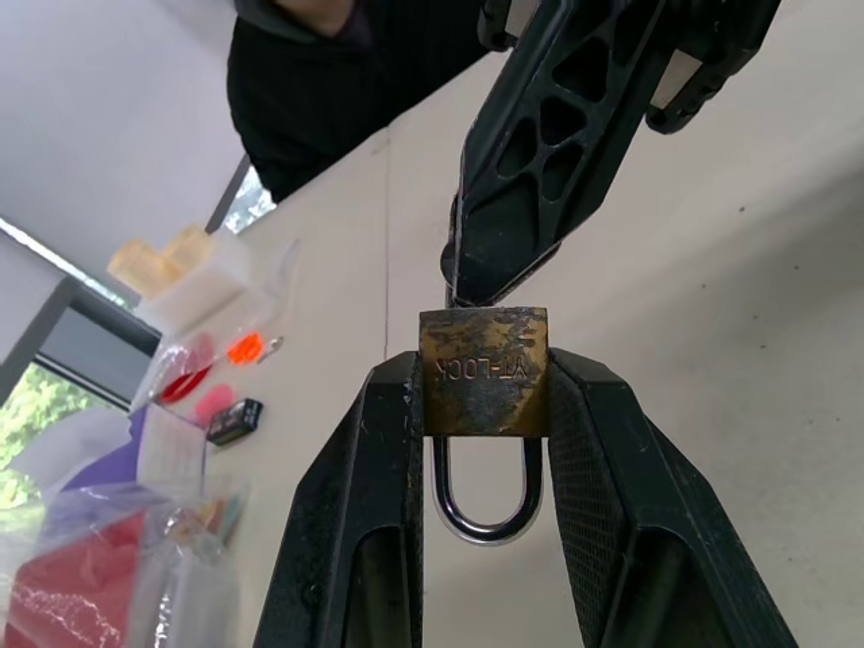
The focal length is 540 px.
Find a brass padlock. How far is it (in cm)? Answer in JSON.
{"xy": [485, 371], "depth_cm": 9.5}
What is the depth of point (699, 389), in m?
0.227
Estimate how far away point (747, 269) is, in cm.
24.8
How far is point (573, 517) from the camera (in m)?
0.077
